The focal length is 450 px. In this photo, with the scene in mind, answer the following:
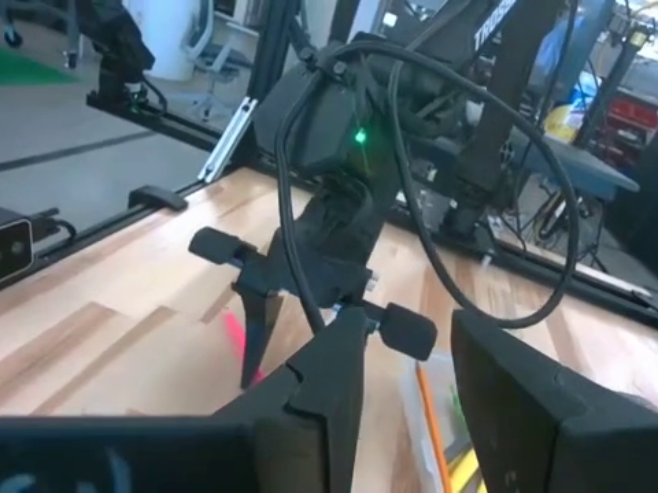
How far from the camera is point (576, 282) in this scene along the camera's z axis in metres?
0.678

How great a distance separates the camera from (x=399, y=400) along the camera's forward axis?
1.211 feet

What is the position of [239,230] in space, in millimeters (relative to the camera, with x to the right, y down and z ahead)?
(-106, -19, 545)

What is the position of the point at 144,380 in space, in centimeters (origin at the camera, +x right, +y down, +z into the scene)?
(-12.7, 9.3, 31.8)

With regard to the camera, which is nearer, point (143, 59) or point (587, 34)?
point (143, 59)

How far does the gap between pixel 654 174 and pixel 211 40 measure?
4.169 m

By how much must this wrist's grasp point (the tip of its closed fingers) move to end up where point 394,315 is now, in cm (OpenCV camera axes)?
(2.8, 3.1, 21.5)

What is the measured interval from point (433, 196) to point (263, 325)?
0.543 meters

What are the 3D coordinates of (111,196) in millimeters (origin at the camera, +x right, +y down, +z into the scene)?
(-1048, -242, 2252)

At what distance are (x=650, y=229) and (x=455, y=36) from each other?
447.9 cm

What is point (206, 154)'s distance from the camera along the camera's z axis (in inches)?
28.73

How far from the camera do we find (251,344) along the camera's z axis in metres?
0.343

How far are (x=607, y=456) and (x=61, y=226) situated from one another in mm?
461

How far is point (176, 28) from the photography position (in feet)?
11.923

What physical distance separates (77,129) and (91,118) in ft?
0.855

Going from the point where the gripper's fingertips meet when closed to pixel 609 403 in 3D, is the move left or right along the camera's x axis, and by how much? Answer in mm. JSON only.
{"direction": "right", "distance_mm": 20}

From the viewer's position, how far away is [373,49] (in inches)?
10.41

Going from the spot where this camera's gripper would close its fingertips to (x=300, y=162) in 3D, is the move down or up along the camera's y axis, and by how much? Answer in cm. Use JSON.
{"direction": "up", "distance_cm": 6.8}

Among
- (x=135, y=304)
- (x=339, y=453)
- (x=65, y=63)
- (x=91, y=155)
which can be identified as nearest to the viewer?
(x=339, y=453)

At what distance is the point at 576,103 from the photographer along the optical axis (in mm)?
1296

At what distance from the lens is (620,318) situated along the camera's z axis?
25.54 inches

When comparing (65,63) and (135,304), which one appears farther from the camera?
(65,63)

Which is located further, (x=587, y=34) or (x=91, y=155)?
(x=91, y=155)

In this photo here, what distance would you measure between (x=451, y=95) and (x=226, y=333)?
26.0cm

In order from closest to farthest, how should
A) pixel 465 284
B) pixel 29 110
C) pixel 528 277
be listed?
pixel 465 284, pixel 528 277, pixel 29 110

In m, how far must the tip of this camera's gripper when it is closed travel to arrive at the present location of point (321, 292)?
0.172

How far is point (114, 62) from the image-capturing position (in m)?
0.721
